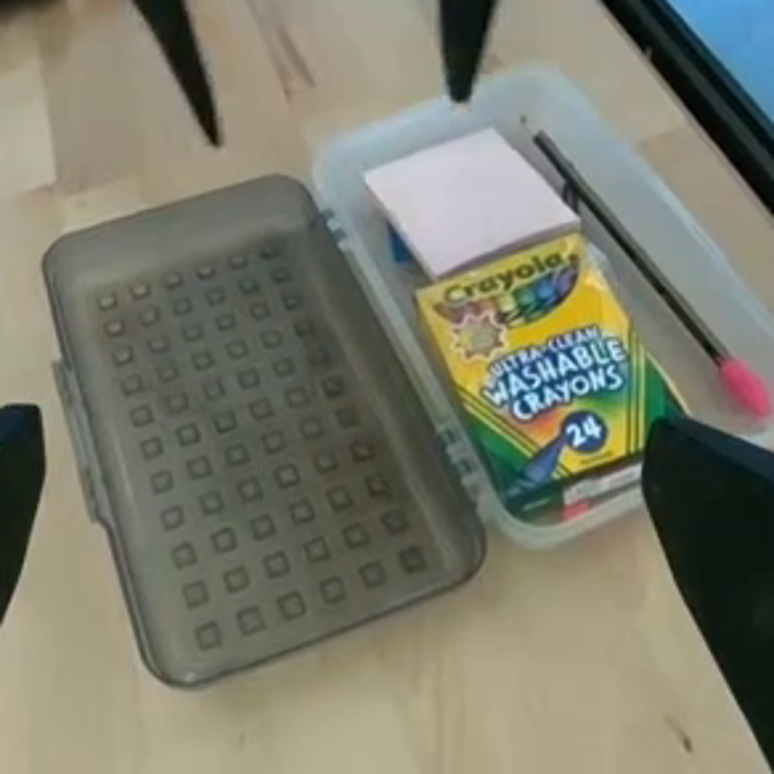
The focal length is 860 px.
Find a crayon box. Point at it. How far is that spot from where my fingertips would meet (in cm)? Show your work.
Where the fingertips would meet: pixel (347, 455), depth ≈ 11.0 cm
Crayon box: pixel (539, 361), depth ≈ 32.4 cm
Forward = object depth − fingertip depth = 32.4 − 11.0 = 21.4 cm
Right of the fingertips ≈ 9.3 cm
Down from the fingertips ≈ 0.2 cm
Distance = √(forward² + right² + down²) = √(21.4² + 9.3² + 0.2²) = 23.3 cm
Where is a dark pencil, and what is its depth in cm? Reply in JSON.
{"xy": [637, 274], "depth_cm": 39.3}
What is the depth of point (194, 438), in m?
0.38
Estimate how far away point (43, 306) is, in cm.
45.1
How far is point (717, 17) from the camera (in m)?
1.56
